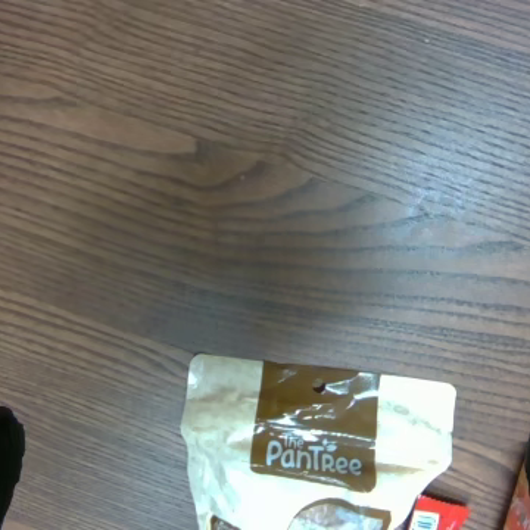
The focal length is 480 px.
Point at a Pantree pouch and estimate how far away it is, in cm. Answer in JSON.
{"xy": [318, 442], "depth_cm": 27.1}
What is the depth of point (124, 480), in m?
0.312
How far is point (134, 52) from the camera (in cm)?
26.2
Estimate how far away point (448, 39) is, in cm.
24.6
